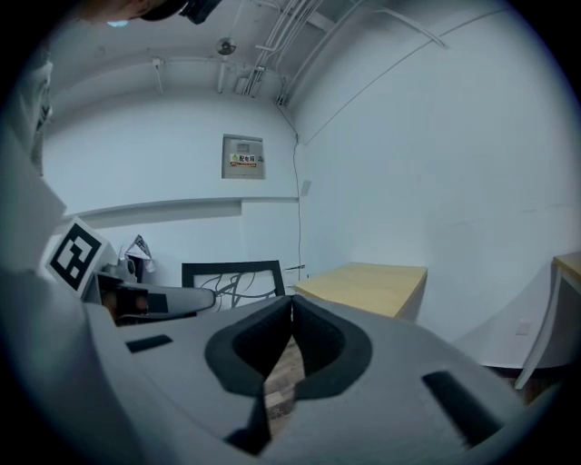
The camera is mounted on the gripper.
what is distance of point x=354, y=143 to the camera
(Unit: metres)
Close to 0.947 metres.

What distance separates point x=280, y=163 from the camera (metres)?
About 1.483 metres.

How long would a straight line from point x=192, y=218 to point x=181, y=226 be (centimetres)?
Straight line: 14.0 centimetres.

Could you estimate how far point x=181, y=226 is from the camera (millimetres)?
Depth: 1102 millimetres.

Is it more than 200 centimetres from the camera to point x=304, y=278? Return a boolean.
False

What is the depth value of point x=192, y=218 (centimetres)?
Roughly 115.9 centimetres.

